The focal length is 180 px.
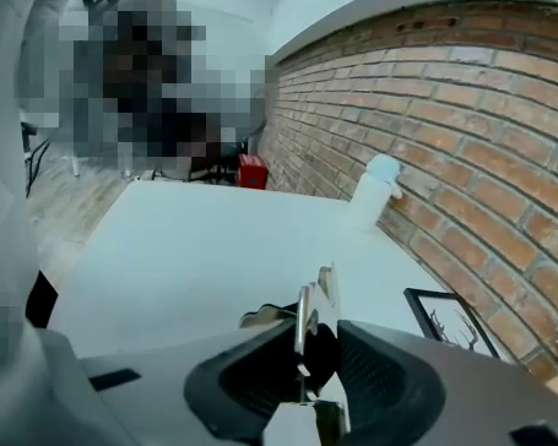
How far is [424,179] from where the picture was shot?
1.090ft

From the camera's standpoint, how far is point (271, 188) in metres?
1.399

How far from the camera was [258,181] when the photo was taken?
1553mm

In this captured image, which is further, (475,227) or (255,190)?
(255,190)

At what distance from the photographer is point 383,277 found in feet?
0.917

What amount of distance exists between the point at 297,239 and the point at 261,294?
13.6 cm

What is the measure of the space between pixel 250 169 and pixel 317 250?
1.312m

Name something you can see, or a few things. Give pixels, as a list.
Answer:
- metal clip (321, 291)

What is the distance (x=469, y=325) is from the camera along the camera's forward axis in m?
0.184

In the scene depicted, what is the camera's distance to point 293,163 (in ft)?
3.403

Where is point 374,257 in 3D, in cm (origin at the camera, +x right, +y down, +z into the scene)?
(18.3, 6.9, 32.5)

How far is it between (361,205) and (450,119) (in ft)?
0.950

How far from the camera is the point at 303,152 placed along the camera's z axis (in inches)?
36.38

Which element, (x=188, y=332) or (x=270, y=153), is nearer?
(x=188, y=332)

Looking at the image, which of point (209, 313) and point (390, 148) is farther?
point (390, 148)

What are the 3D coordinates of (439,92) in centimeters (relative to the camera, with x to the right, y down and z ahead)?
(35.6, -31.6, 27.7)

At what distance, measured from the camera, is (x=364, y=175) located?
387 mm

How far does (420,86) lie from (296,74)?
106.6 cm
